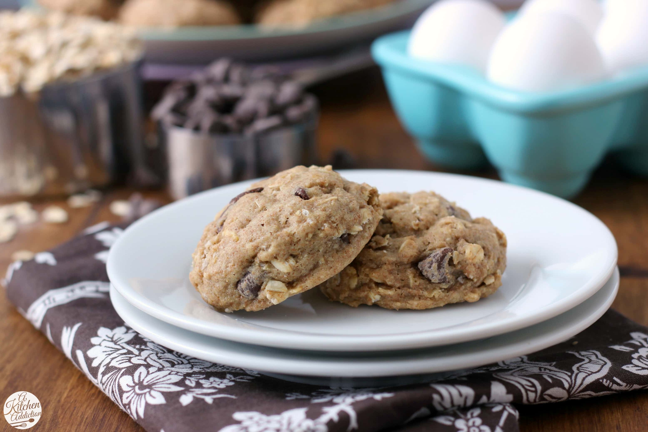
What's the overall length of the white ceramic plate located at x=371, y=360, in cm? A rough figure will do.
13 centimetres
Give the 3D distance separating the measuring cup of chocolate chips located at x=234, y=126 and the white egg located at x=545, y=55. Use cm. A rough figure will do.
14 centimetres
2.4 centimetres of clearance, enough for the measuring cup of chocolate chips located at x=234, y=126? Return a boolean.
false
Which one is deeper in the image, the white egg located at x=545, y=55 or the white ceramic plate located at x=371, y=360?
the white egg
Quick one: depth of the chocolate chip cookie located at x=282, y=238, in cm? A rough figure will do.
29 centimetres
